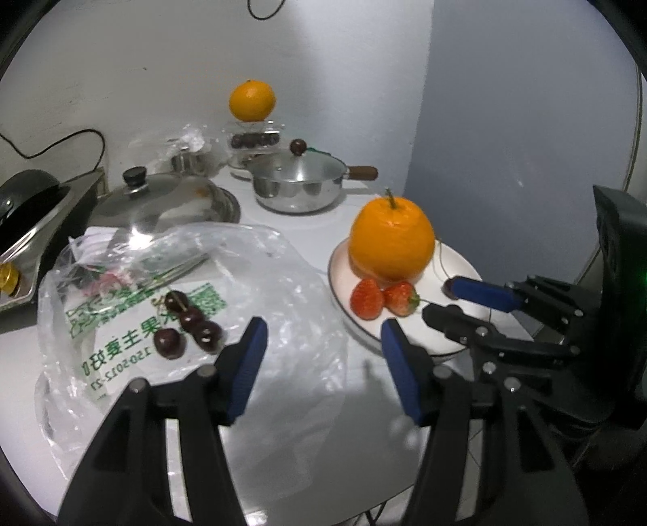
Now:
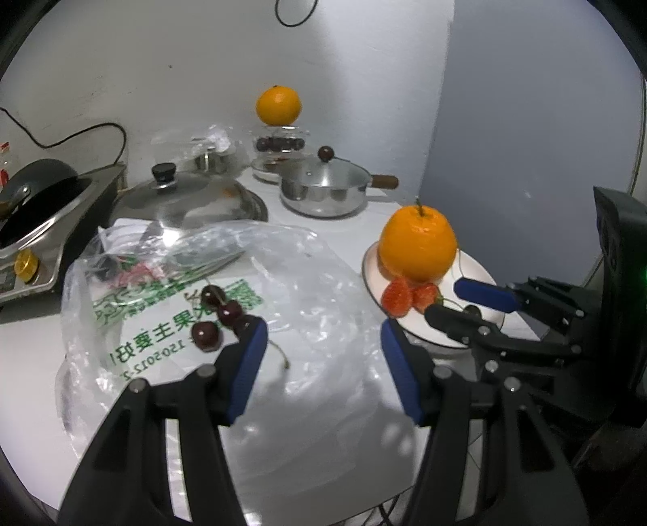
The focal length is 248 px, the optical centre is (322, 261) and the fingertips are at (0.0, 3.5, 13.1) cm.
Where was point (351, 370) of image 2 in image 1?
[312, 379]
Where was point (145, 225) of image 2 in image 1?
[111, 233]
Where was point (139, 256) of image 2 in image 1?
[107, 264]
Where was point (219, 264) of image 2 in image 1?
[185, 268]
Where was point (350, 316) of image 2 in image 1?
[311, 321]
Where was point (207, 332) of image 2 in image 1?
[168, 339]
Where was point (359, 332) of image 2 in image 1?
[322, 338]
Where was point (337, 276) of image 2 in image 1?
[298, 278]
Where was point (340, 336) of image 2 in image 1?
[301, 342]
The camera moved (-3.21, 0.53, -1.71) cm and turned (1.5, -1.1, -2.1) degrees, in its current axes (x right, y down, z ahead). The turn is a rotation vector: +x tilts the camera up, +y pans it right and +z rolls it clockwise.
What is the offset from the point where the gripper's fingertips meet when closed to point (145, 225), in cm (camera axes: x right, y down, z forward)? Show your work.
Match in image 1: (111, 233)
Lens distortion: too large to triangulate
Depth ≈ 22.6 cm
Right of the camera ≈ -19.9 cm
Down from the camera ≈ -4.0 cm
Offset = (right, down, depth) - fingertips = (-19.9, -4.0, 22.6) - (0.0, 3.5, 13.1) = (-19.9, -7.5, 9.5) cm
Between the fingers? no
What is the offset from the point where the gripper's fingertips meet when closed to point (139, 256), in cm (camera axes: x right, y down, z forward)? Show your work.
Match in image 1: (107, 264)
Lens distortion: too large to triangulate
Depth ≈ 21.8 cm
Right of the camera ≈ -20.1 cm
Down from the camera ≈ -0.5 cm
Offset = (right, down, depth) - fingertips = (-20.1, -0.5, 21.8) - (0.0, 3.5, 13.1) = (-20.1, -4.0, 8.7) cm
Between the fingers? no
